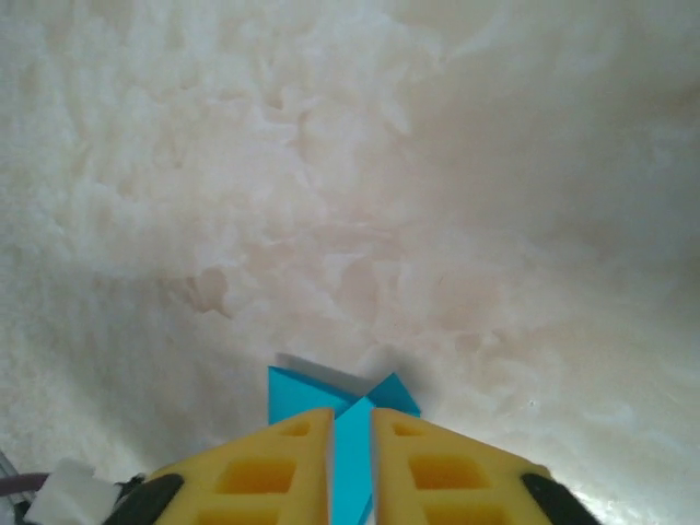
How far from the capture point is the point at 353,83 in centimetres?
17.0

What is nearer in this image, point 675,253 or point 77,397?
point 675,253

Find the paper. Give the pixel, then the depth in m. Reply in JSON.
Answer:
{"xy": [295, 394], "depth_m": 0.193}

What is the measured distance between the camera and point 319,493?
6.0 centimetres

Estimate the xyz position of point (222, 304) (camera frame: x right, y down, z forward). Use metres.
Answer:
(-0.069, 0.020, 0.234)

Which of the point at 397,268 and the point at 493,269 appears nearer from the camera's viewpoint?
the point at 493,269

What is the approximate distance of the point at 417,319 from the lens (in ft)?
0.525

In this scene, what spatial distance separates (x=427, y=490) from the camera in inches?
2.36

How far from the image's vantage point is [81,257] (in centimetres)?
34.9

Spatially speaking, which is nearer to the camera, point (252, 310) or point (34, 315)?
point (252, 310)

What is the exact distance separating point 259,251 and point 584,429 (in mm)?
153

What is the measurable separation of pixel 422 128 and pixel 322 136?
4.8 centimetres

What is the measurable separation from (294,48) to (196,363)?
180mm

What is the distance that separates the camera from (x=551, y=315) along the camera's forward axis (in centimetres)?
13.1

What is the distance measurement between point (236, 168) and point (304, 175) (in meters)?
0.048

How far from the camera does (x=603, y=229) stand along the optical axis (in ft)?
0.396

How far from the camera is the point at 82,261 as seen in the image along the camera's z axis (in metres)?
0.348

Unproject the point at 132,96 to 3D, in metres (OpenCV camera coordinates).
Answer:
(-0.143, -0.112, 0.280)
